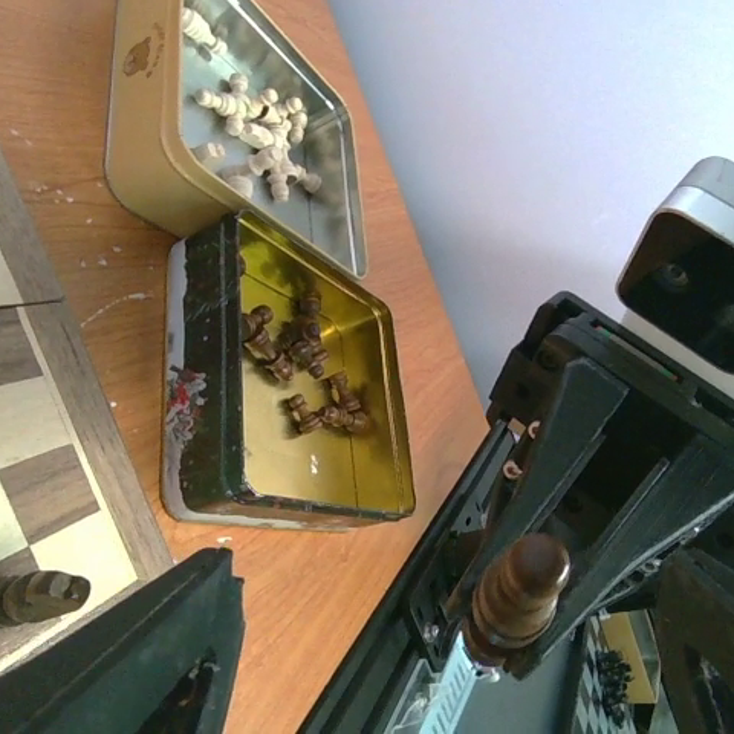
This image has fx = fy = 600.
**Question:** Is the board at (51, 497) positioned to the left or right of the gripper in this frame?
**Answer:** Left.

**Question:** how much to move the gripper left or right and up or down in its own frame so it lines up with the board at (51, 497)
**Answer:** Left 15.2 centimeters and down 6.8 centimeters.

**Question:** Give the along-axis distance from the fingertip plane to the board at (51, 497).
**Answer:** 11.2 centimeters.

